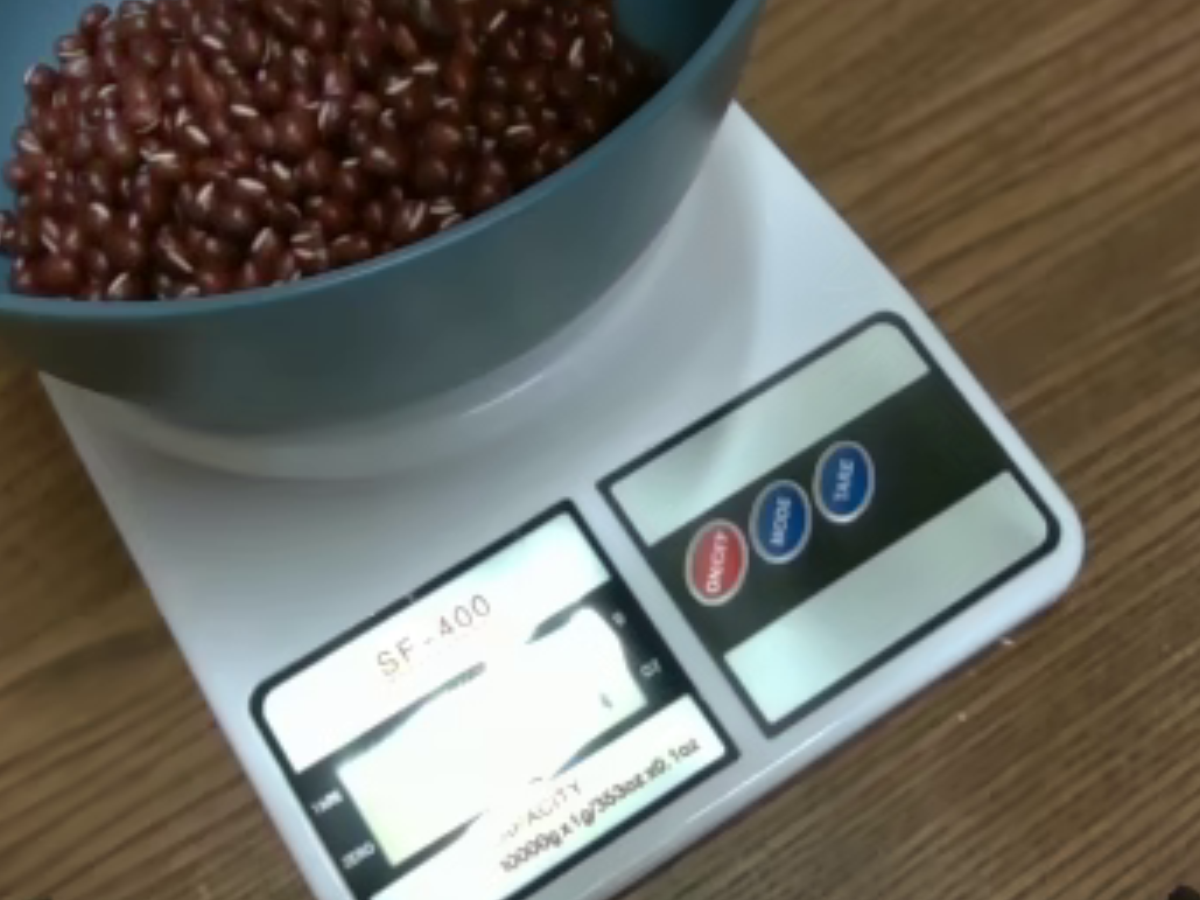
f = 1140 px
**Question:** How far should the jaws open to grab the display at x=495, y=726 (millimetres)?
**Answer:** 68 millimetres.

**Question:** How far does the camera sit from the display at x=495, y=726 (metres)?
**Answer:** 0.198 metres.

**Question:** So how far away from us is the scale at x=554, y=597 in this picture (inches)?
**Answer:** 8.1 inches.

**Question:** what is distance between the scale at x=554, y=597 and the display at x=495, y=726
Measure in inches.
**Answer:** 1.0 inches.

